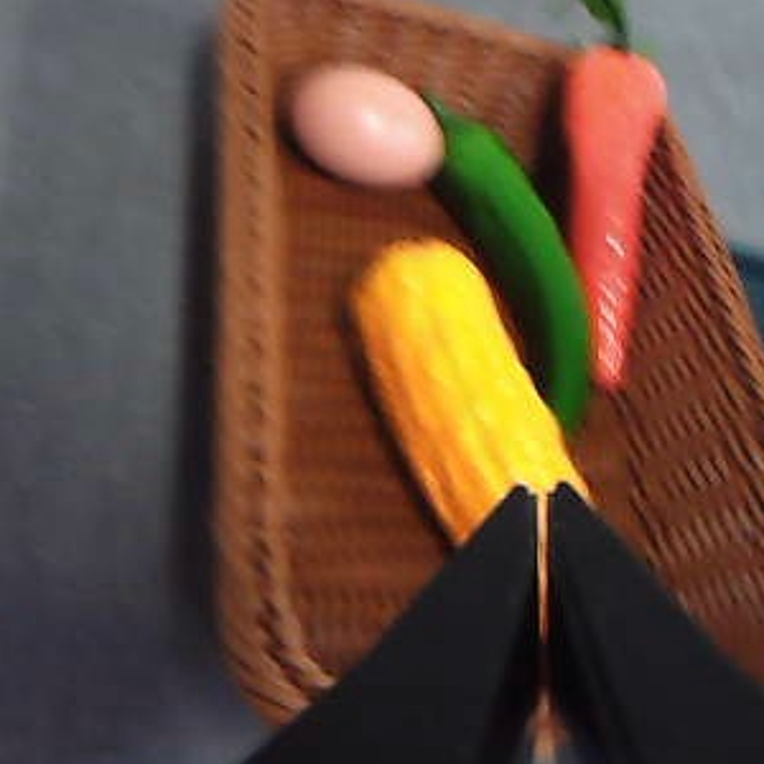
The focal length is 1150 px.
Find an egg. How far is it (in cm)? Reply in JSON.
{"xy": [362, 123], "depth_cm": 43.4}
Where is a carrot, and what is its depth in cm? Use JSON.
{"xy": [612, 85], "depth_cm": 47.2}
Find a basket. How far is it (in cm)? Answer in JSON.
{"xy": [696, 467], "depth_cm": 40.5}
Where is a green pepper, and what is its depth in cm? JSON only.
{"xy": [482, 184], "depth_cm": 45.0}
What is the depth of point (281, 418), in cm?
36.8
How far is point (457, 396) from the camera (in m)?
0.349
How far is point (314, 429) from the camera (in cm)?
37.1
